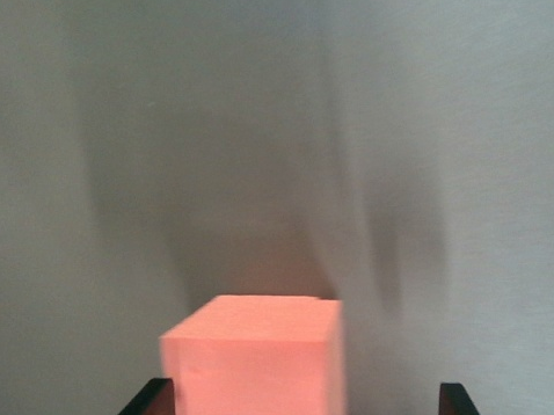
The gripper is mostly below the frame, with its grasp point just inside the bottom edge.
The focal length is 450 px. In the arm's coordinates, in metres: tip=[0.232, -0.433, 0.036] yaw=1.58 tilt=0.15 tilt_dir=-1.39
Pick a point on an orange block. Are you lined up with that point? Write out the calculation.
Orange block: pixel (254, 363)
Spot straight below the gripper: (308, 405)
Offset right in the image ≈ -0.015 m
Offset up in the image ≈ 0.021 m
Image right, in the arm's axes = (cos(yaw), sin(yaw)) = (cos(1.58), sin(1.58)) = (-0.009, 1.000)
Image up, in the arm's axes = (-sin(yaw), cos(yaw)) = (-1.000, -0.009)
Move = offset right · image right + offset up · image up = -0.015 · (-0.009, 1.000) + 0.021 · (-1.000, -0.009) = (-0.021, -0.015) m
New position = tip + move = (0.232, -0.433) + (-0.021, -0.015) = (0.211, -0.448) m
Distance to move = √((-0.021)² + (-0.015)²) = 0.026 m
Lined up (within 0.02 m)? 0.026 ≥ 0.02, so no
